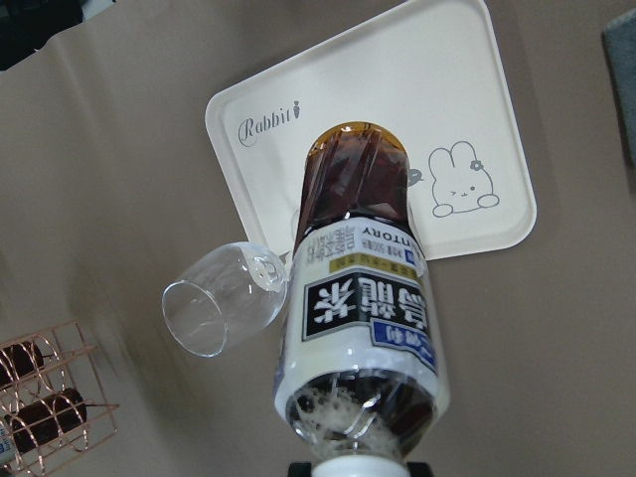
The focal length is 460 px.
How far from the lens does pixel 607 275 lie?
0.383 metres

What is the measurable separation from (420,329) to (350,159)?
0.305 ft

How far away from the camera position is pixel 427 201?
0.432 meters

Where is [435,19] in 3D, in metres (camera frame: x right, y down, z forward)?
(0.096, -0.179, 0.377)

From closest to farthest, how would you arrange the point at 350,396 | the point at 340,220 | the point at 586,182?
1. the point at 350,396
2. the point at 340,220
3. the point at 586,182

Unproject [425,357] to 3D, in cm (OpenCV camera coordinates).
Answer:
(3.5, 4.0, 15.2)

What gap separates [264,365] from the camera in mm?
617

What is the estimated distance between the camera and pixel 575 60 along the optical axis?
0.343m

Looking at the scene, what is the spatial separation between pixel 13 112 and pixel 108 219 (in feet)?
0.728

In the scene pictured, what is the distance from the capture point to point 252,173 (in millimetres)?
517

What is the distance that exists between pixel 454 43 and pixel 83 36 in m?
0.453

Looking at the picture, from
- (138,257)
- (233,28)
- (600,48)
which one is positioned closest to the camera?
(600,48)

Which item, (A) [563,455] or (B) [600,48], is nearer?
(B) [600,48]

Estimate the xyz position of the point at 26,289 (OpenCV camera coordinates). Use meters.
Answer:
(-0.544, 0.098, 0.852)

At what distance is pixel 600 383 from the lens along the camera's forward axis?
0.414 metres

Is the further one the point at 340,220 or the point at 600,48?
the point at 600,48

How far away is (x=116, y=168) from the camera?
24.40 inches

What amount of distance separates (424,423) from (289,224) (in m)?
0.379

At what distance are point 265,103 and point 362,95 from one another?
0.109 meters

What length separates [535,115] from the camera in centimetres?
36.8

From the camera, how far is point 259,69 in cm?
46.9

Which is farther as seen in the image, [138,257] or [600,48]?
[138,257]

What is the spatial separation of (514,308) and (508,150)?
0.487 ft
